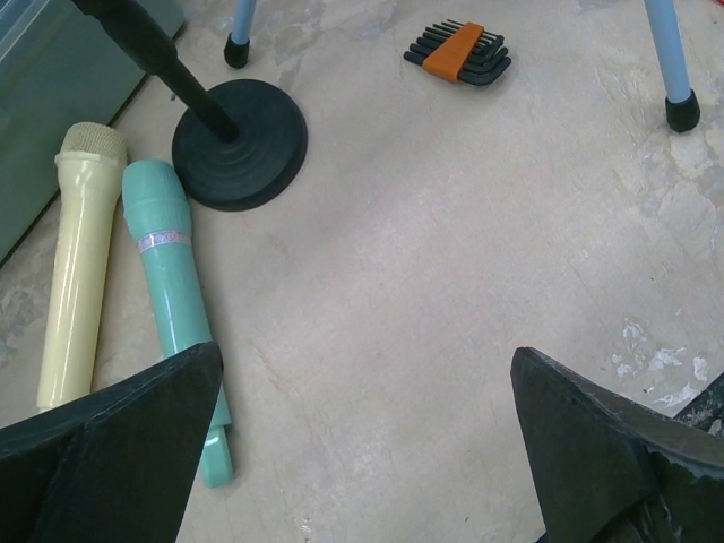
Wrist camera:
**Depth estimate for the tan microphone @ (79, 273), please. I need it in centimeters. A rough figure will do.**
about 37 centimeters

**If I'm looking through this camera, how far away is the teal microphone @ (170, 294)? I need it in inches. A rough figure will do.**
about 13 inches

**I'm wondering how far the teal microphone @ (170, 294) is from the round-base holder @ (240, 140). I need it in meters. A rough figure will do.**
about 0.13 meters

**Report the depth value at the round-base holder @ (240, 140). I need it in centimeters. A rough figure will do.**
about 38 centimeters

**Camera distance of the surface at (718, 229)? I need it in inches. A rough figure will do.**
about 12 inches

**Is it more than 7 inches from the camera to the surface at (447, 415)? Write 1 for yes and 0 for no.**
1

